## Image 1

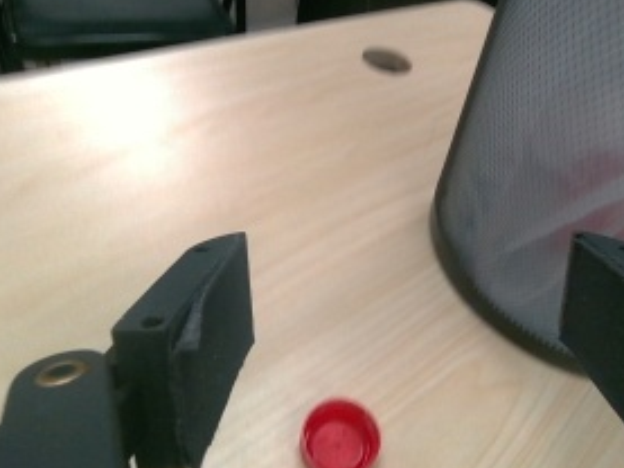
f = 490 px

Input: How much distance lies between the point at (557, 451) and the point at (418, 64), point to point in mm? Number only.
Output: 365
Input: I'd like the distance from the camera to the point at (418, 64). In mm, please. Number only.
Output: 465
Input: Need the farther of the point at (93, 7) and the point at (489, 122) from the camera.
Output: point at (93, 7)
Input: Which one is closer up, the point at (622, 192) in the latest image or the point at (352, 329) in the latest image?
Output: point at (622, 192) in the latest image
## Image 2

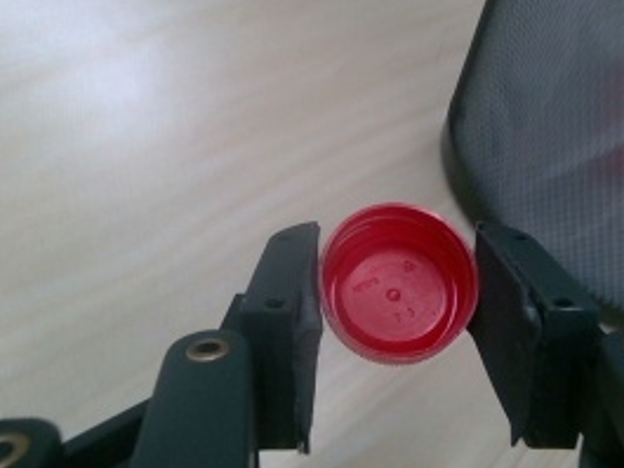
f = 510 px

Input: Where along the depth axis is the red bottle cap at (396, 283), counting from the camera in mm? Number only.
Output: 94
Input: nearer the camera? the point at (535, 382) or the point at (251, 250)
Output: point at (535, 382)
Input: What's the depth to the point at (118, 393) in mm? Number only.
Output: 169
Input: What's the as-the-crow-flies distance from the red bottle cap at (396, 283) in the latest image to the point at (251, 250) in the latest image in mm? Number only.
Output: 124
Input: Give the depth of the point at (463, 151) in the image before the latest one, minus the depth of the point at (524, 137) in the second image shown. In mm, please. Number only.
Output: 62
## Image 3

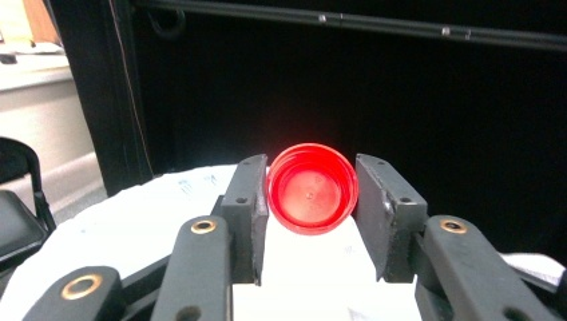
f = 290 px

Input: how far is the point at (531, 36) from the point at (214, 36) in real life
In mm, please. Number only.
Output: 1178
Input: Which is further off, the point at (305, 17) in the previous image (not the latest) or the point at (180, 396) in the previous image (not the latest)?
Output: point at (305, 17) in the previous image (not the latest)
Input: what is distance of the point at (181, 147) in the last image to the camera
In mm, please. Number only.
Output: 1626
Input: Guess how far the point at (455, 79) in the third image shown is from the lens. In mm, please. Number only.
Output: 1046
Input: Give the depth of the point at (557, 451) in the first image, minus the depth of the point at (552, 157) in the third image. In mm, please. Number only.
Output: -813
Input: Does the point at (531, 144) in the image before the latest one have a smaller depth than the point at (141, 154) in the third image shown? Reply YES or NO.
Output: YES
